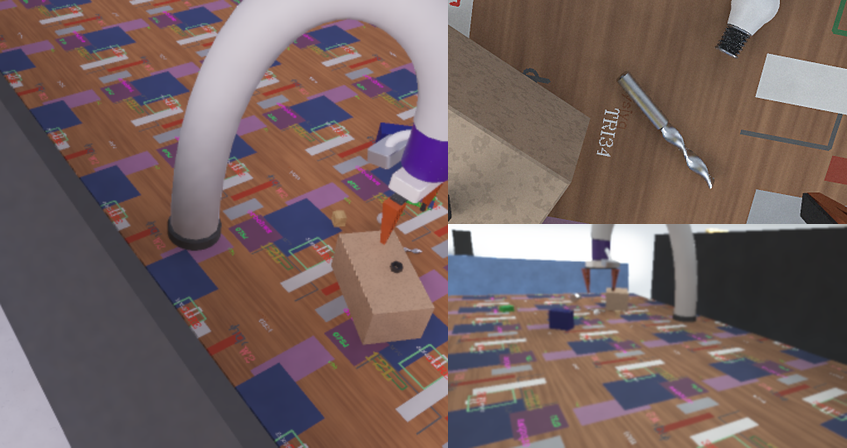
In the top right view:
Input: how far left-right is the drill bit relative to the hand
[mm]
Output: right: 19
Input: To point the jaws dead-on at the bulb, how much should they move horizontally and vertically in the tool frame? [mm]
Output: right: 53 and up: 55
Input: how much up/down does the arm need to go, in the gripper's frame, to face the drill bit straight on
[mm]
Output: up: 4
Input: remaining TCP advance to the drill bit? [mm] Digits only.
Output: 64
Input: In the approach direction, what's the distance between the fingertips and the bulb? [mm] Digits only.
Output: 56
